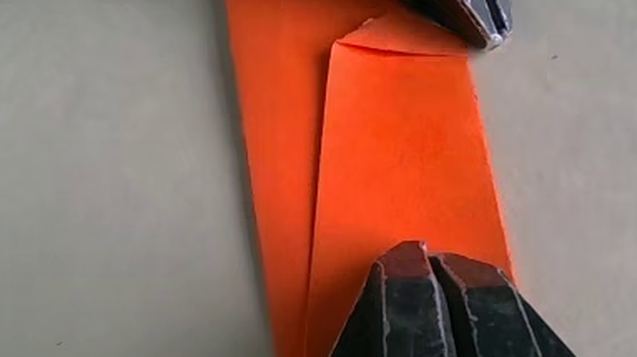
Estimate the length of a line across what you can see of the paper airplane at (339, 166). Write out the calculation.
Real span ≈ 4.5 cm
Edge pixels: (248, 180), (487, 145)
Span in the image = √((487 - 248)² + (180 - 145)²) = 242 px
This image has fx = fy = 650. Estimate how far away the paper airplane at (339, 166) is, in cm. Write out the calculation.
Depth = focal length × real span / span in the image = 650 × 4.5 / 242 = 12.1 cm
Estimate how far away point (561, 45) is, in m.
0.127
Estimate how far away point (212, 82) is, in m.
0.132
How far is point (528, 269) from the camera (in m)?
0.106
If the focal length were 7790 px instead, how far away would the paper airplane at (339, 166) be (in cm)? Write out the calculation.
Depth = focal length × real span / span in the image = 7790 × 4.5 / 242 = 144.9 cm
